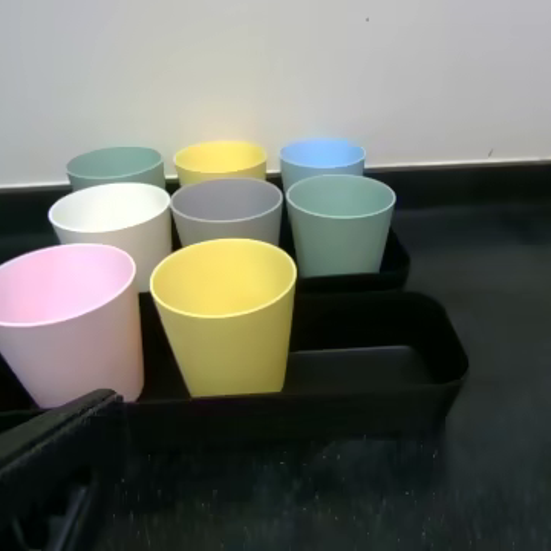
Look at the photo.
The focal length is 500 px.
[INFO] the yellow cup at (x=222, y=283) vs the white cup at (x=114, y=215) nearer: the yellow cup
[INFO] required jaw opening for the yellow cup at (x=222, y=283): 0.063m
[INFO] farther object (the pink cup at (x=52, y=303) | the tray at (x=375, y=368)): the tray
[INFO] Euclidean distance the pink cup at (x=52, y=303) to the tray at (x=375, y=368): 0.198m
